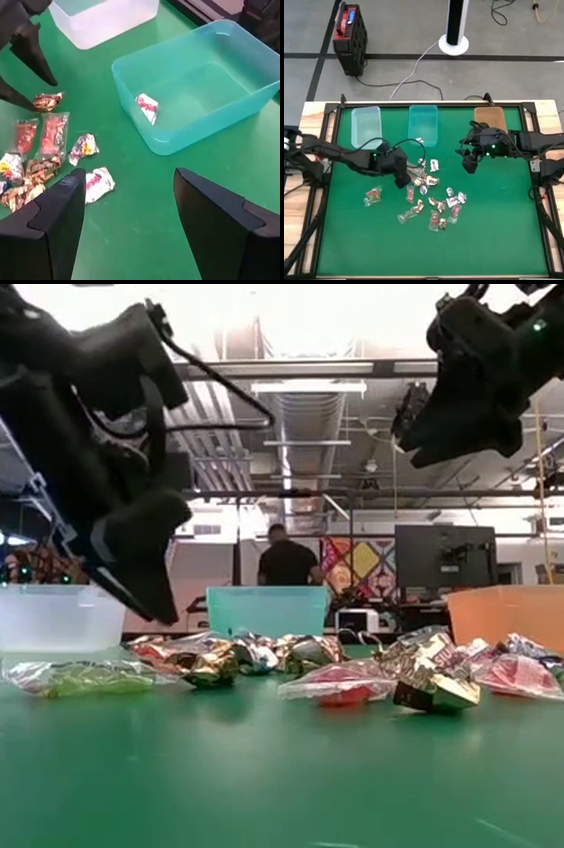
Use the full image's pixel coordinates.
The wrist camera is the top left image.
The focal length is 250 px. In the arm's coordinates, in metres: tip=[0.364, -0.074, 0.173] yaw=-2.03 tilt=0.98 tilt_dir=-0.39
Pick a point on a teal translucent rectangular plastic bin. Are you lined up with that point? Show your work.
Teal translucent rectangular plastic bin: pixel (207, 81)
Going straight down, the gripper lands at: (142, 260)
Offset right in the image: about 0.111 m
Offset up in the image: about 0.233 m
Image right, in the arm's axes = (cos(yaw), sin(yaw)) = (cos(-2.03), sin(-2.03)) = (-0.443, -0.896)
Image up, in the arm's axes = (-sin(yaw), cos(yaw)) = (0.896, -0.443)
Move = offset right * image right + offset up * image up = 0.111 * (-0.443, -0.896) + 0.233 * (0.896, -0.443) = (0.160, -0.203) m
New position = tip + move = (0.364, -0.074) + (0.160, -0.203) = (0.524, -0.277) m
Length of the move = sqrt(0.160^2 + (-0.203)^2) = 0.258 m
Lined up (within 0.02 m)? 0.258 >= 0.02, so no
